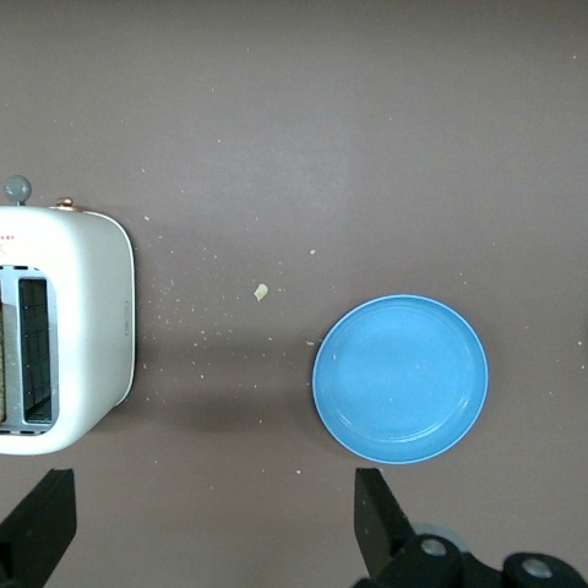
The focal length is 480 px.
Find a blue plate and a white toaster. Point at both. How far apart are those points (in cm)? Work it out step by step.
Blue plate: pixel (402, 364), depth: about 55.3 cm
White toaster: pixel (59, 262), depth: about 39.8 cm
Difference in the image plane: about 35.5 cm
Depth difference = 55.3 - 39.8 = 15.5 cm
Straight-line distance = sqrt(difference in the image plane^2 + depth difference^2) = sqrt(35.5^2 + 15.5^2) = 38.7 cm
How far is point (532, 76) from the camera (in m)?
0.52
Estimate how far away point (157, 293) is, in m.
0.56
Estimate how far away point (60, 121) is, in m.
0.54
